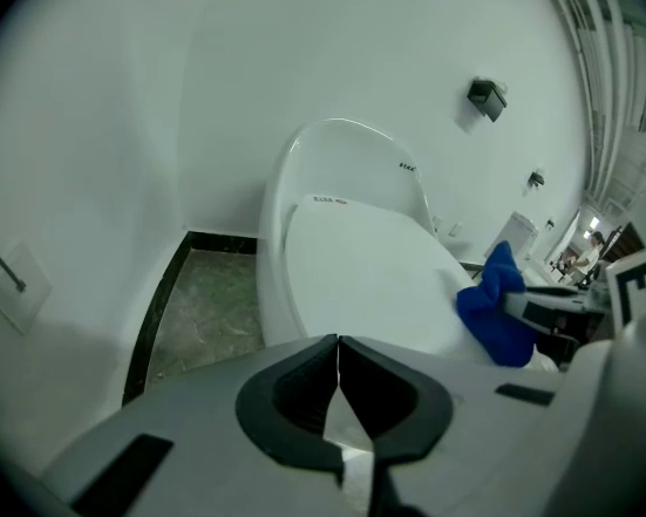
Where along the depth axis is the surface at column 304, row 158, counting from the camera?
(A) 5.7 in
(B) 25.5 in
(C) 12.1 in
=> C
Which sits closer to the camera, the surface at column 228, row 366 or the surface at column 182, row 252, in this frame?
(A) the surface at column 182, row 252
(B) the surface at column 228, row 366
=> B
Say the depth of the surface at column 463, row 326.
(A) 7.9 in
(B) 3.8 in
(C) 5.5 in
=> A
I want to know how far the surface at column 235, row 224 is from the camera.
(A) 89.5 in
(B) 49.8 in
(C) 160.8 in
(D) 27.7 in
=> D
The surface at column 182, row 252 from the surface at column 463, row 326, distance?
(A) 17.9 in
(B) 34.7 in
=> B
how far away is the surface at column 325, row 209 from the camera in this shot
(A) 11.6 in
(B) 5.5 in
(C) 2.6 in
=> A
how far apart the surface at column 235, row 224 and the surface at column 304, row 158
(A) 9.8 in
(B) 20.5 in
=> B
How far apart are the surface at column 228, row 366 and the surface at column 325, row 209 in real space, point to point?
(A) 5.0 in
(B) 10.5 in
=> B
